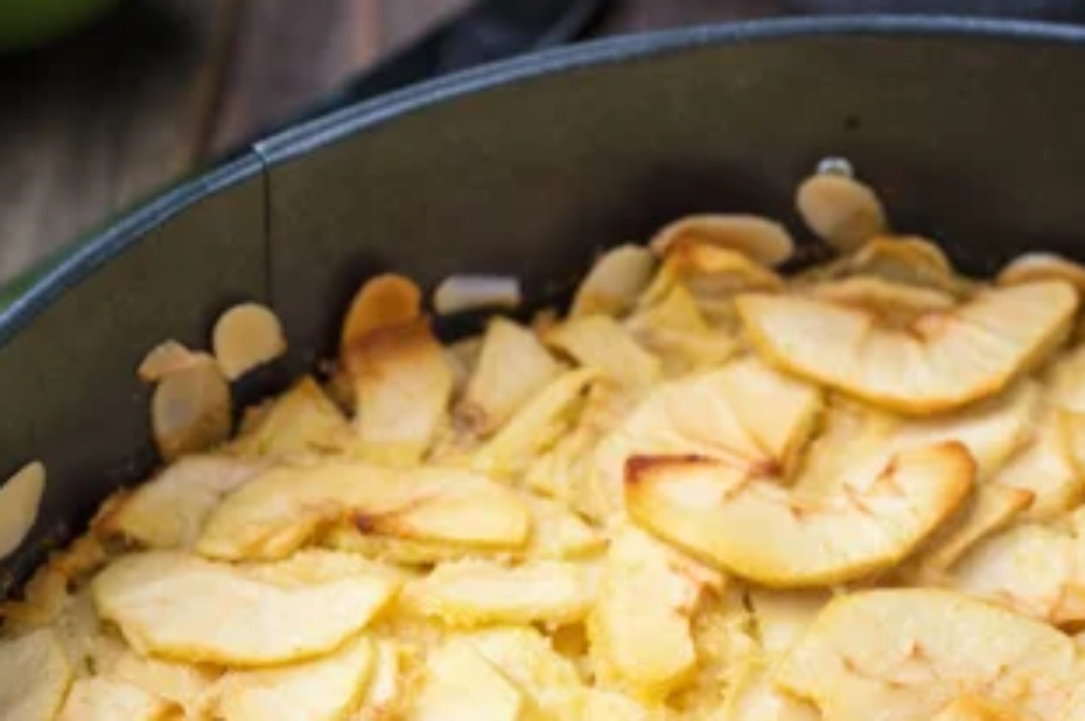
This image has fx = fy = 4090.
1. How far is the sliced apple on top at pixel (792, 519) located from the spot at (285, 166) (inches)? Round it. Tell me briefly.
Approximately 4 inches.
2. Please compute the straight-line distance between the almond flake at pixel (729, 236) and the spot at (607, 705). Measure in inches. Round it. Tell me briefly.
approx 4 inches
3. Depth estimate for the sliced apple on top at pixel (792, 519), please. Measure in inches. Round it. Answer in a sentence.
It's 24 inches away.
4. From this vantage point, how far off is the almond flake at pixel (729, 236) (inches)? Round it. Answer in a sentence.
The camera is 26 inches from the almond flake at pixel (729, 236).
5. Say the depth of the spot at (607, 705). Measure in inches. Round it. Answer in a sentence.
It's roughly 23 inches from the lens.
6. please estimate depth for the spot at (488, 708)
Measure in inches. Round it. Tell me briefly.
Close to 23 inches.
